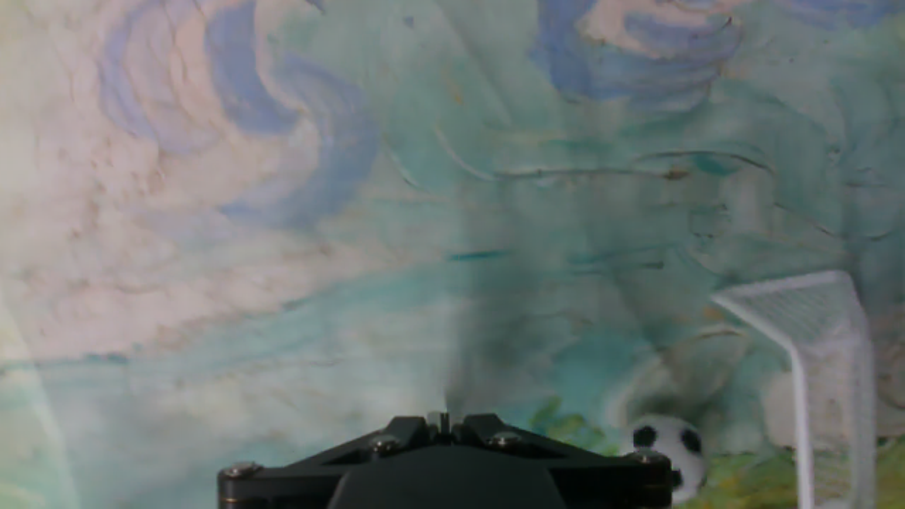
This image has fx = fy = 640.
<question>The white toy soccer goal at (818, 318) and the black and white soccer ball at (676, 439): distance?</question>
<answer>Around 0.067 m.</answer>
